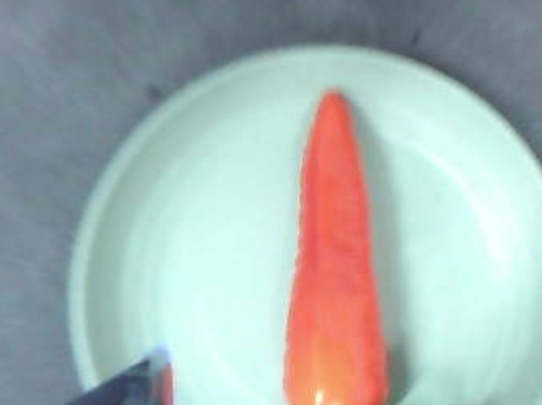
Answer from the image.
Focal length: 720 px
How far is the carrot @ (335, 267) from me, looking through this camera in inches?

10.9 inches

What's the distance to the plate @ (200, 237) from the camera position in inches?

12.7 inches

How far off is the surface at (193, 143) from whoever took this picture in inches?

12.6 inches

